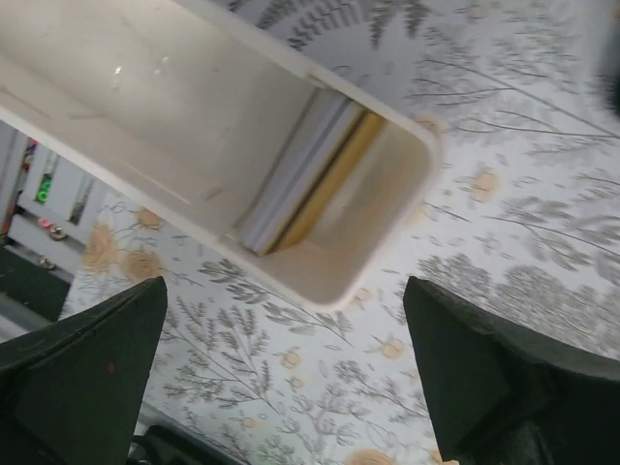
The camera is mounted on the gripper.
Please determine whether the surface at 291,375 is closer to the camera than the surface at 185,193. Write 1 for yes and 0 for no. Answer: 0
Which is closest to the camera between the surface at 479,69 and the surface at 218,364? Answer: The surface at 479,69
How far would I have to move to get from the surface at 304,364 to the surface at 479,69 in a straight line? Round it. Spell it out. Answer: Twenty-one centimetres
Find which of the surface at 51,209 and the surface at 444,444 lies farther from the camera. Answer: The surface at 51,209
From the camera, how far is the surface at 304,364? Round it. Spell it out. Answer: Twenty-eight centimetres
